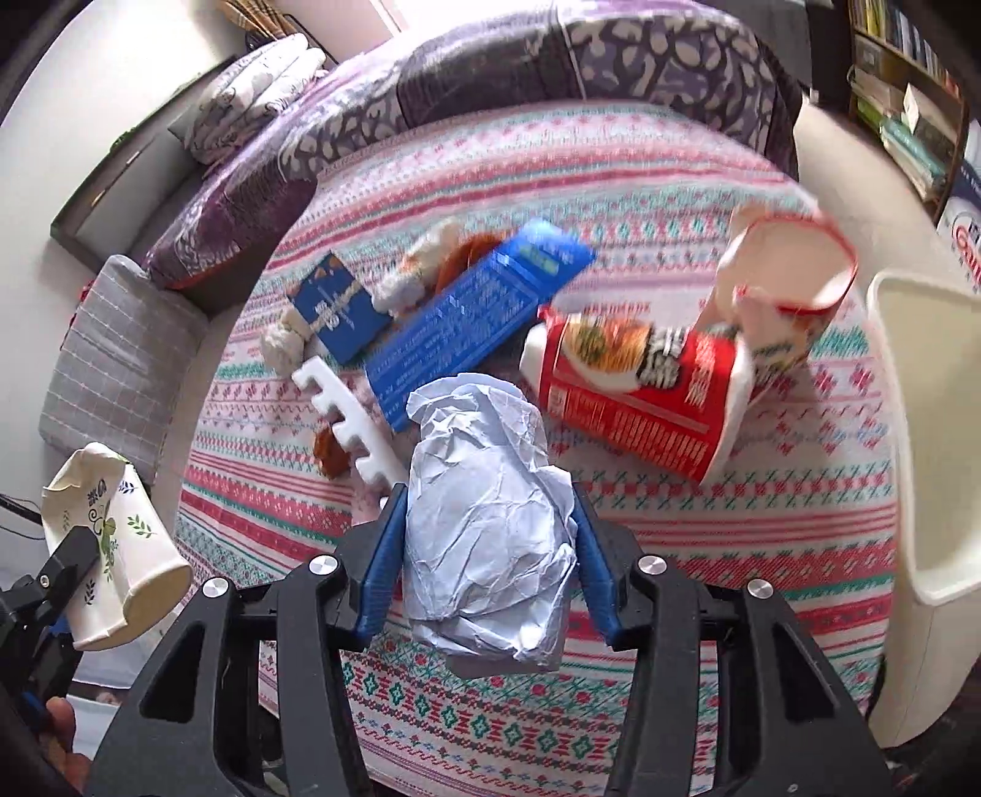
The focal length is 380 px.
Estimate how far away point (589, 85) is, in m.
0.360
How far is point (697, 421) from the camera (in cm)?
13.5
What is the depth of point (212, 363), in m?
0.985
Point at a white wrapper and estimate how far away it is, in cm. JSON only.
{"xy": [492, 526], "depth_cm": 9.2}
